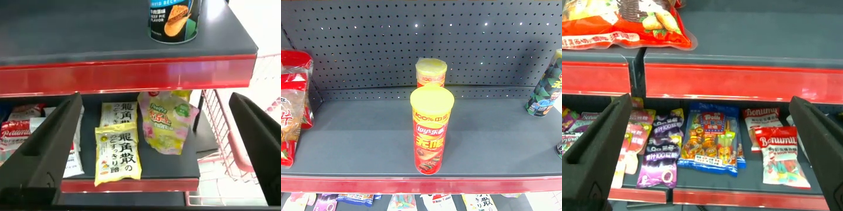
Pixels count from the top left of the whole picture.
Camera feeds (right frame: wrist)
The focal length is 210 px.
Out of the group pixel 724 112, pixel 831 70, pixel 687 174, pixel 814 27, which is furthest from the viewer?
pixel 724 112

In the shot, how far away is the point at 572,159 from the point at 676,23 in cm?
21.1

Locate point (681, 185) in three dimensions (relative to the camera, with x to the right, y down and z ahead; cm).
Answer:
(-4.5, 17.1, 43.5)

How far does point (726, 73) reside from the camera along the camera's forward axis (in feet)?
0.790

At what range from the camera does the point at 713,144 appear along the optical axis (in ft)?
1.587

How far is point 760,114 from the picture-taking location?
22.04 inches

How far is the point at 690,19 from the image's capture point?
1.027ft

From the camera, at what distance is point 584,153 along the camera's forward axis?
82 mm

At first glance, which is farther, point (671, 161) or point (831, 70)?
point (671, 161)

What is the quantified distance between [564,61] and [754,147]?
41.2 centimetres

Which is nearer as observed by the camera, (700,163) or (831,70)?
(831,70)

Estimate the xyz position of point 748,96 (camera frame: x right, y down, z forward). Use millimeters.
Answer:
(56, -10, 251)

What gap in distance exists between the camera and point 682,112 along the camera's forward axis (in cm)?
55.6

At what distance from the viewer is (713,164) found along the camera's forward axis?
0.451 meters

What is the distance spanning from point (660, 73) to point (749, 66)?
103 millimetres

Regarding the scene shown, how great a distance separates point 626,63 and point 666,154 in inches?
11.06

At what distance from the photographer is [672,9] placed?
0.257 meters
